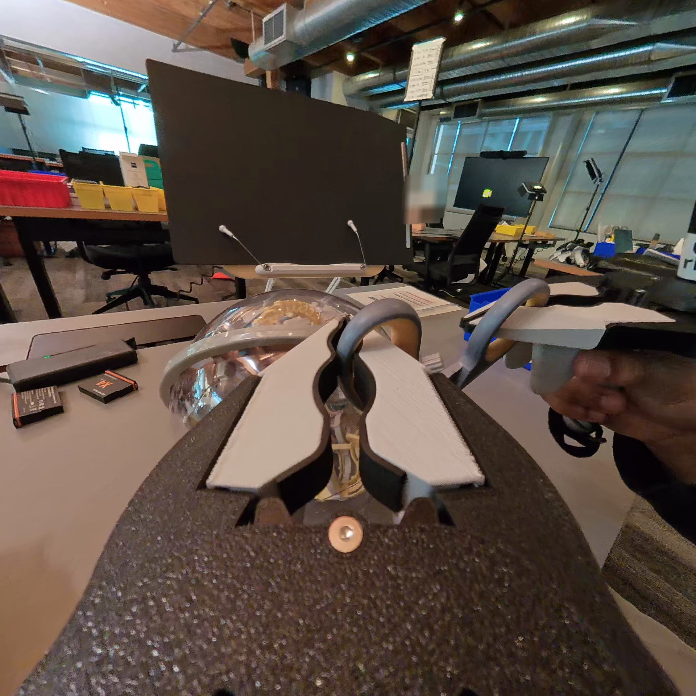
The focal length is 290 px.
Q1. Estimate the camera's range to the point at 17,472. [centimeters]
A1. I'd say 27.6 cm.

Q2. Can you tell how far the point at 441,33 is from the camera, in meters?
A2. The point at 441,33 sits about 4.427 m away.

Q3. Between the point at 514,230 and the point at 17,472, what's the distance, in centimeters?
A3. Roughly 488.9 cm in a straight line.

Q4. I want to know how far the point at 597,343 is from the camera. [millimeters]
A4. Depth: 153 mm.

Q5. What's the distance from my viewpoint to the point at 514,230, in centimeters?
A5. Around 402.5 cm.

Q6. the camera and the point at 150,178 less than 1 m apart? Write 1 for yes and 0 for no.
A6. 0

